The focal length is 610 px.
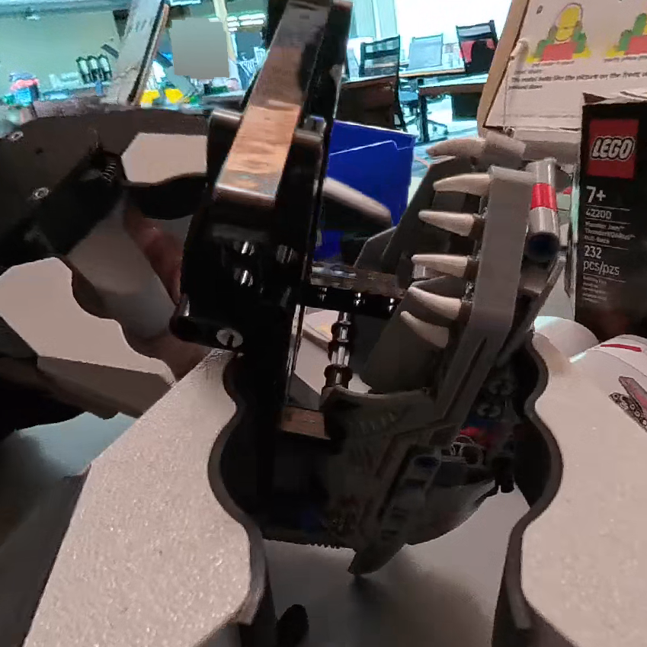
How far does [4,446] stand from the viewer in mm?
379

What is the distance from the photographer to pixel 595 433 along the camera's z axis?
9.3cm

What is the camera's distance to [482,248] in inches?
4.43

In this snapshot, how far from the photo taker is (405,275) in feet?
0.47
